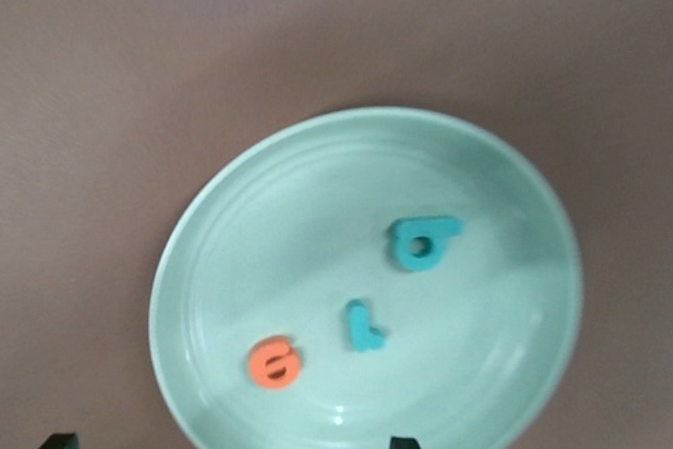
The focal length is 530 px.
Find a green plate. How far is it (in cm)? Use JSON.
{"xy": [436, 378], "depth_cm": 27.8}
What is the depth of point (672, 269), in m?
0.271
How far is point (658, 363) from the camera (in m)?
0.288
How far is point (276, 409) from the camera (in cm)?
27.6
